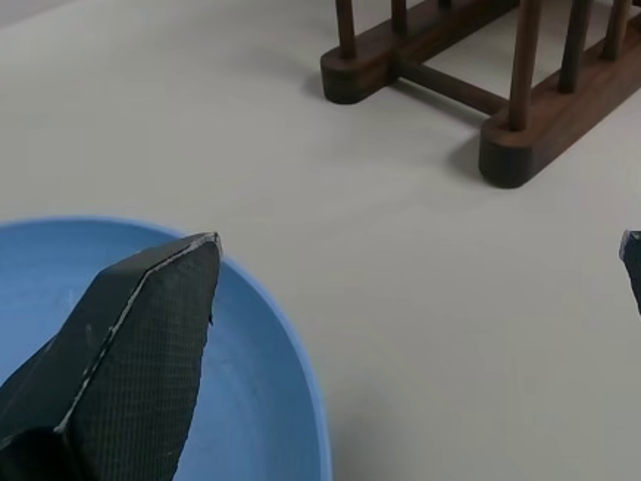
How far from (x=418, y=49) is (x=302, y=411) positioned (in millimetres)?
215

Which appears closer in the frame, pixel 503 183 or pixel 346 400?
pixel 346 400

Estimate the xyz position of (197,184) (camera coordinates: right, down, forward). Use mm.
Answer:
(-51, -24, 247)

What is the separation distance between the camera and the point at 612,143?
0.777ft

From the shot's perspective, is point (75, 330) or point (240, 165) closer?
point (75, 330)

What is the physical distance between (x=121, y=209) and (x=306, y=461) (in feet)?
0.469

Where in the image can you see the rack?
[513,38]

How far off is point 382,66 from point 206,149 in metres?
0.096

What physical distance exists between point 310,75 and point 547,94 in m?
0.124

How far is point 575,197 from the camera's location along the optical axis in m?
0.216

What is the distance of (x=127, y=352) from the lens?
70mm

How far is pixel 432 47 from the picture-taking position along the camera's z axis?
303 millimetres

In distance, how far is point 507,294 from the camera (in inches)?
7.35

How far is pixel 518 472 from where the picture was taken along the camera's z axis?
145 mm

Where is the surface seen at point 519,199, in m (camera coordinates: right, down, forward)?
(0.076, -0.016, 0.219)

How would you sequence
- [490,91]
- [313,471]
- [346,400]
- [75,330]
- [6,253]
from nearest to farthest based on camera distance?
[75,330] → [313,471] → [346,400] → [6,253] → [490,91]

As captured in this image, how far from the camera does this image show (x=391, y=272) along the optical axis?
200mm

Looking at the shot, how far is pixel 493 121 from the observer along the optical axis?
0.742 ft
